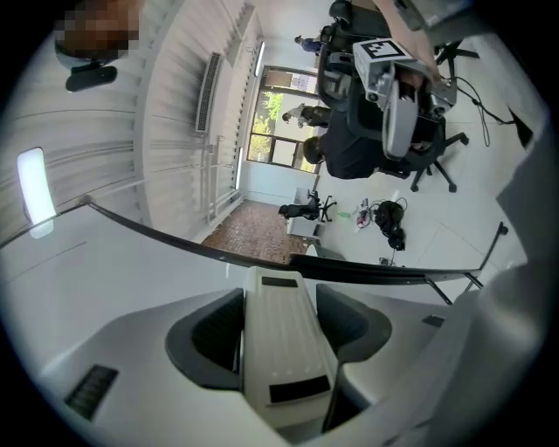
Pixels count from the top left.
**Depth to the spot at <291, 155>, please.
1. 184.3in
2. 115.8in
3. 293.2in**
1

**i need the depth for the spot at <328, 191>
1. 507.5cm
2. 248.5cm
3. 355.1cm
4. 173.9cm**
3

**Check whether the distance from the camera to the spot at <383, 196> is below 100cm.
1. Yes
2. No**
2

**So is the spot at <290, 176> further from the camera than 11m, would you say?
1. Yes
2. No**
2

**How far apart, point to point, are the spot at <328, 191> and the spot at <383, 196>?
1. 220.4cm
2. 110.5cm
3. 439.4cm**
1

